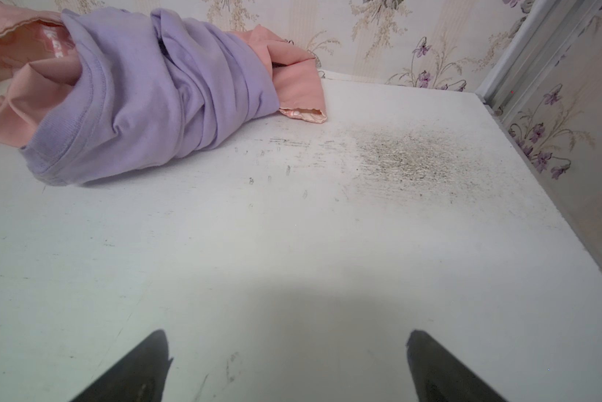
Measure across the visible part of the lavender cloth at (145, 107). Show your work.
Physical size ≈ 13.9 cm
Opposite edges: (123, 10), (158, 165)
Size in the image = √((158 − 123)² + (165 − 10)²) = 159 px
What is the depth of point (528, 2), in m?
0.322
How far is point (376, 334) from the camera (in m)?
0.163
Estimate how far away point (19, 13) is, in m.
0.217
